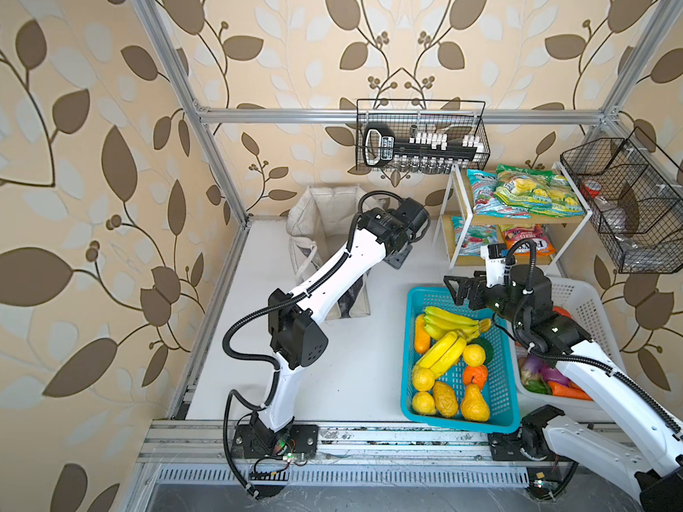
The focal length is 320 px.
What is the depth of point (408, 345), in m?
0.860
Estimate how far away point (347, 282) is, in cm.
54.9
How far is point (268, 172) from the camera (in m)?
1.109
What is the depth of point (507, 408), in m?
0.736
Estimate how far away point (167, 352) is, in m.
0.844
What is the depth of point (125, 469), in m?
0.718
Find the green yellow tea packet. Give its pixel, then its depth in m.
(517, 186), 0.756 m
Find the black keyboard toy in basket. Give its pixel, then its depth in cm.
(424, 150), 84.5 cm
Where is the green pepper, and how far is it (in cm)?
(538, 385), 77.5 cm
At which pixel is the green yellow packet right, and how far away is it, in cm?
(565, 201), 76.2 cm
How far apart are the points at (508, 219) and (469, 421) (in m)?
0.486
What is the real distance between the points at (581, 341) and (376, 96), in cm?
77.6
